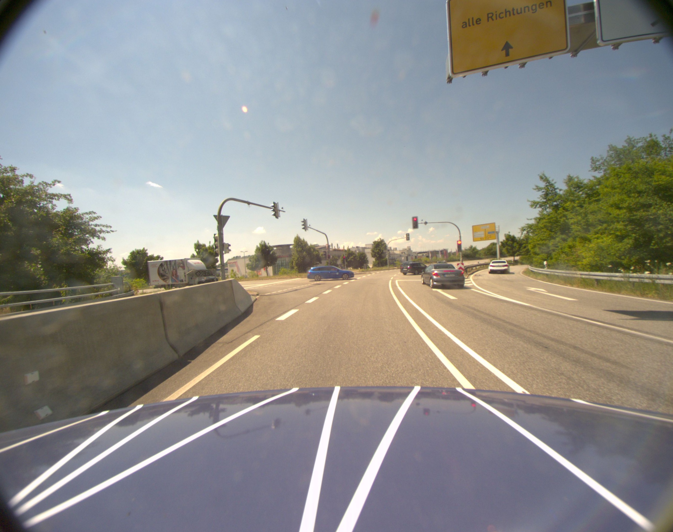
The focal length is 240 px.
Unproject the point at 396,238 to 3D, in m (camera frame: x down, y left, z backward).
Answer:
(-5.99, -11.67, -47.14)

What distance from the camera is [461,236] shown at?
2443cm

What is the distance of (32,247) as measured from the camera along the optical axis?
786cm

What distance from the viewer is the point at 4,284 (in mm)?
7153

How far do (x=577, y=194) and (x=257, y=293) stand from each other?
30.6 meters

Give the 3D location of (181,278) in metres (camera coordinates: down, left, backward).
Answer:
(1.07, 16.51, -24.90)

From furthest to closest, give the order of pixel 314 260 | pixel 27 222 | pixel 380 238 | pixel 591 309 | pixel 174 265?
1. pixel 380 238
2. pixel 314 260
3. pixel 174 265
4. pixel 27 222
5. pixel 591 309

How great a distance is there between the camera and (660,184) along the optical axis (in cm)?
960

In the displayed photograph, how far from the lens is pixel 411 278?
22220 mm

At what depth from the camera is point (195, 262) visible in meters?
25.5

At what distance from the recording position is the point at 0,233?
745 cm

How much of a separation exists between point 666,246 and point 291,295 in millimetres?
17666

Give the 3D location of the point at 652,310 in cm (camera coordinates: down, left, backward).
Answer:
(126, -946, -711)

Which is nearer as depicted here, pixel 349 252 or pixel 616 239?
pixel 616 239

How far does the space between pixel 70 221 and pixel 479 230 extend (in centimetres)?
5825

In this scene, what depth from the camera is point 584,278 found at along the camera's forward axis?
12072 mm

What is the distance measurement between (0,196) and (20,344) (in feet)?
33.9

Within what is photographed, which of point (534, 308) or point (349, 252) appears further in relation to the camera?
point (349, 252)

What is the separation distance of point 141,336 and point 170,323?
0.70m

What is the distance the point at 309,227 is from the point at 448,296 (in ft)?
59.9

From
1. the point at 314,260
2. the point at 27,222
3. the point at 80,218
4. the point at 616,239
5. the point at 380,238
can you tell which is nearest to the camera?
the point at 27,222

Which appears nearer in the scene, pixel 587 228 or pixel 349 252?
pixel 587 228

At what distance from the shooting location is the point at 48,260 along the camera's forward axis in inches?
389
